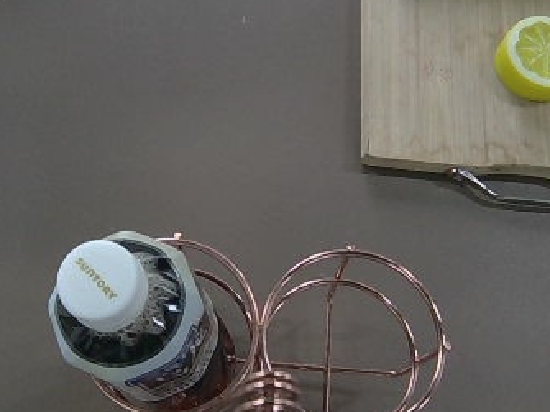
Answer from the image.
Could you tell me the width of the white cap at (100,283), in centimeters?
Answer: 3.6 centimeters, roughly.
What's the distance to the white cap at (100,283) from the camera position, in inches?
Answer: 11.6 inches.
